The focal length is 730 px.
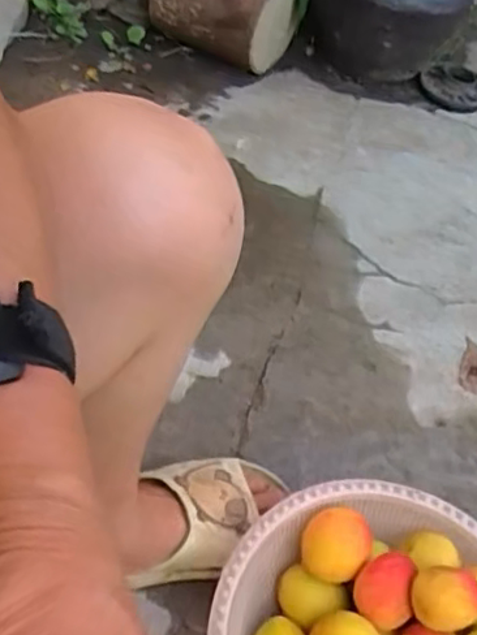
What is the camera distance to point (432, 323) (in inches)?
35.57

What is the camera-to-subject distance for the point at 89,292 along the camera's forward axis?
0.32 m

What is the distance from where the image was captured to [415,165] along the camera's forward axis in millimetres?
1091

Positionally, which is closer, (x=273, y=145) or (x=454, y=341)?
(x=454, y=341)

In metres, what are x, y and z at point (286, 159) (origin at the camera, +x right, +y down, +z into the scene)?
(0.069, -0.229, 1.040)

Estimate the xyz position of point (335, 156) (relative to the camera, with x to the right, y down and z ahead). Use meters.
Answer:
(0.145, -0.240, 1.076)

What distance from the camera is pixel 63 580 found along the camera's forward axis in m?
0.19

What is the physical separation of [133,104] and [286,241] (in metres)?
0.62

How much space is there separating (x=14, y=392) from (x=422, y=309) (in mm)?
748

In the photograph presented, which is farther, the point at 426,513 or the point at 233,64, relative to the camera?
the point at 233,64

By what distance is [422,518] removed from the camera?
662mm

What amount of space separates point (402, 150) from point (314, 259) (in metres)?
0.29

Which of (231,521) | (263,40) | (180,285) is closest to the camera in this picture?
(180,285)

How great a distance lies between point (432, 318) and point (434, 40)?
0.45 metres

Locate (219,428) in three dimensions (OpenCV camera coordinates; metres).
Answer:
(-0.020, 0.112, 0.772)

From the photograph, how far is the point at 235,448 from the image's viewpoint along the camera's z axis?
2.489 ft

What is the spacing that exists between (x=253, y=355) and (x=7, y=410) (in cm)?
61.7

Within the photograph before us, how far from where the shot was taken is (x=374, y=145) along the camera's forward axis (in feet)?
3.62

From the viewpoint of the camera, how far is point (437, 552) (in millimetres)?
647

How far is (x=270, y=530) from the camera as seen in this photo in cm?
62.4

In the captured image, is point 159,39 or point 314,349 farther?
point 159,39

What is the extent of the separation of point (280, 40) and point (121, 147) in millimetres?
896

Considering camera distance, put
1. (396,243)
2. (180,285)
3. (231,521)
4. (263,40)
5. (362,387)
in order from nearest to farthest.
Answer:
(180,285) → (231,521) → (362,387) → (396,243) → (263,40)
